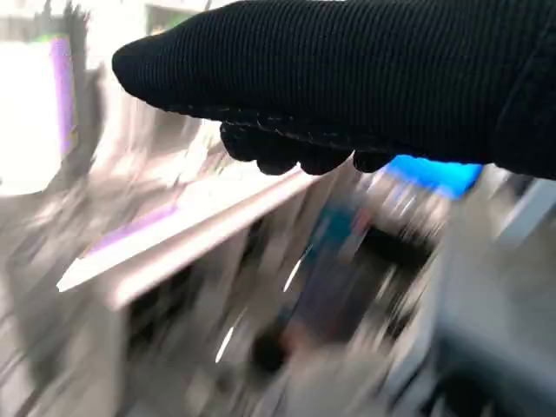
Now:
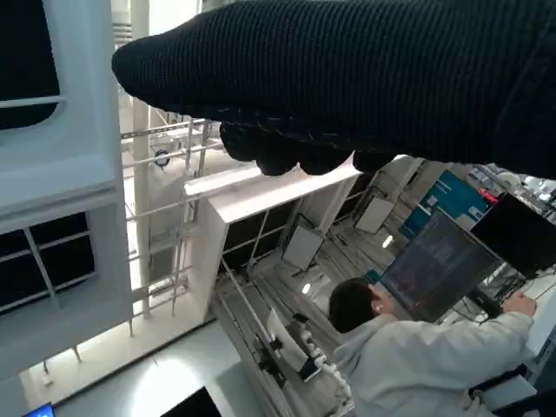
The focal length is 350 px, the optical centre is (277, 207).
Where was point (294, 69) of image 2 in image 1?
on the gripper
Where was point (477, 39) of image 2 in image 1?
on the gripper
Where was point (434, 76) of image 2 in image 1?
on the gripper
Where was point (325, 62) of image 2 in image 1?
on the gripper
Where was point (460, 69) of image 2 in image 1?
on the gripper
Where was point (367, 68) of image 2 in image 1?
on the gripper
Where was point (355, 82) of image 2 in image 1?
on the gripper
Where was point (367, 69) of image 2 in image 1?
on the gripper
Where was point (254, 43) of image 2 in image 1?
on the gripper
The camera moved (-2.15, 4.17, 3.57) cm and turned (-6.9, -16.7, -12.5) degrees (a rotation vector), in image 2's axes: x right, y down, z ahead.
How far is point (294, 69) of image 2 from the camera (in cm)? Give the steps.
Match in image 1: it moves with the camera, so can't triangulate
Depth by eye ≈ 6.2 cm
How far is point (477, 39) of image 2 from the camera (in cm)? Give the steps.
Match in image 1: it moves with the camera, so can't triangulate
Depth by eye ≈ 4.9 cm
